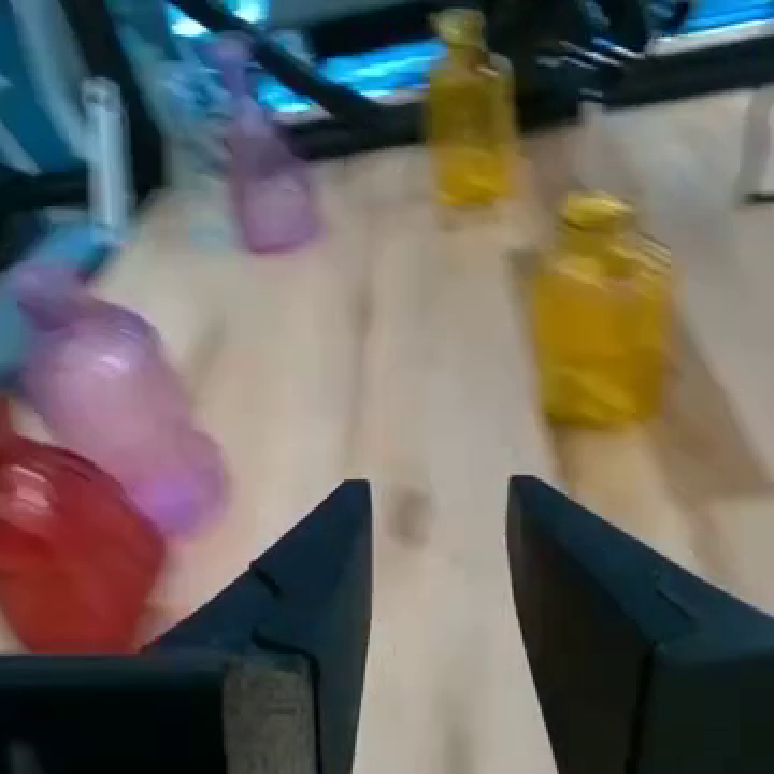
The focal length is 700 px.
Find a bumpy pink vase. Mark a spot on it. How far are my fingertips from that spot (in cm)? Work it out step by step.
Where the fingertips would meet: pixel (442, 510), depth ≈ 10.9 cm
Bumpy pink vase: pixel (99, 383), depth ≈ 27.9 cm
Forward = object depth - fingertip depth = 27.9 - 10.9 = 17.0 cm
Right of the fingertips ≈ -12.0 cm
Down from the fingertips ≈ -2.1 cm
Straight-line distance = sqrt(forward^2 + right^2 + down^2) = sqrt(17.0^2 + (-12.0)^2 + (-2.1)^2) = 20.9 cm
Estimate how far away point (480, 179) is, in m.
0.524
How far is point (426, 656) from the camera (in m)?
0.257
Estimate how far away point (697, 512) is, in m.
0.283
